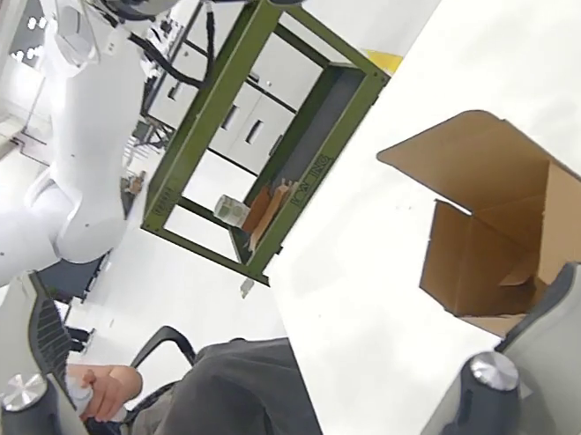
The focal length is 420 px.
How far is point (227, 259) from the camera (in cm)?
112.3
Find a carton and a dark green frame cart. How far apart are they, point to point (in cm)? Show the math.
Carton: pixel (515, 215), depth ≈ 30.0 cm
Dark green frame cart: pixel (346, 89), depth ≈ 105.9 cm
Offset across the image ≈ 36.1 cm
Depth offset = 105.9 - 30.0 = 75.9 cm
Total distance = sqrt(offset across the image^2 + depth offset^2) = sqrt(36.1^2 + 75.9^2) = 84.0 cm
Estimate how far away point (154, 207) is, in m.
1.016
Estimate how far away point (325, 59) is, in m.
1.131
